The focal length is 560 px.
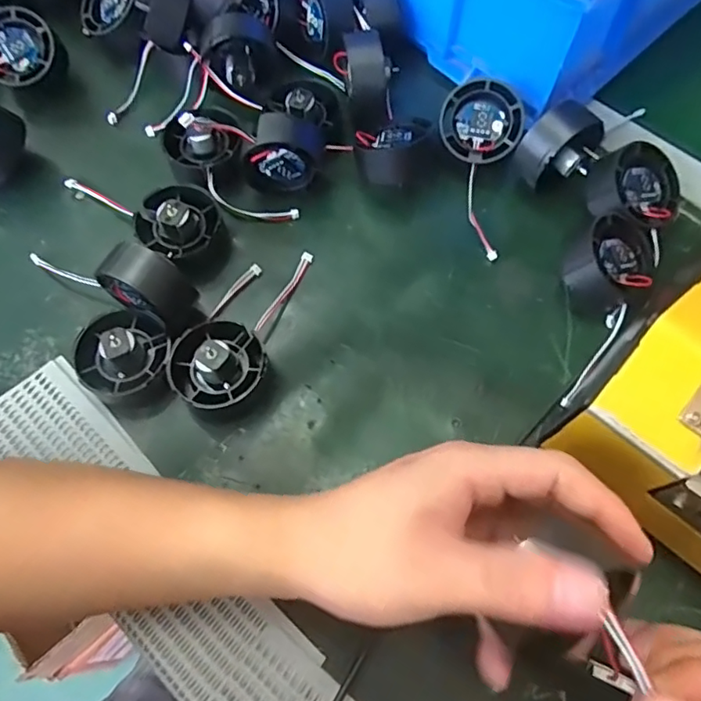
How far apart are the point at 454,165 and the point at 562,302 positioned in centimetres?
11.3

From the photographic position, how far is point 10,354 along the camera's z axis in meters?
0.336

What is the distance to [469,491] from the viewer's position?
0.697ft

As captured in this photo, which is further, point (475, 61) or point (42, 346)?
point (475, 61)

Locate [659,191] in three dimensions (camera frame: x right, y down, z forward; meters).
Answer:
(0.189, -0.097, 0.345)

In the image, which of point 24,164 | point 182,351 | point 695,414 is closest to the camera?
point 695,414

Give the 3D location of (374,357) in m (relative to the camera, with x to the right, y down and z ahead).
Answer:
(0.014, 0.004, 0.331)

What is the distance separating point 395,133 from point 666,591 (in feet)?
0.987

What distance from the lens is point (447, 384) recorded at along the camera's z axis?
325mm

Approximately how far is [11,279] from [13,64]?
16.5cm

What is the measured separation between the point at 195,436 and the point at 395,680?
0.157 metres

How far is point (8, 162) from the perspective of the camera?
364mm

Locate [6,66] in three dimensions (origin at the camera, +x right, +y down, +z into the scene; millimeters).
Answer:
(-243, -201, 397)

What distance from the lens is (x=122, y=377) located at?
0.317 m

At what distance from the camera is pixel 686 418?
233 millimetres

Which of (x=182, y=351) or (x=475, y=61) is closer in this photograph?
(x=182, y=351)

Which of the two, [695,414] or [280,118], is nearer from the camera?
[695,414]

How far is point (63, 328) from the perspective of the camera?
1.121 ft

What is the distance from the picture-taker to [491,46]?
1.250ft

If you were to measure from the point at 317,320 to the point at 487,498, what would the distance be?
0.539 ft

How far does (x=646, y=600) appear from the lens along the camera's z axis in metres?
0.281

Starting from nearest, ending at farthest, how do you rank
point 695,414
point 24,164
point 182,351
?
point 695,414, point 182,351, point 24,164

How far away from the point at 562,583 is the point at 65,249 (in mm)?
346
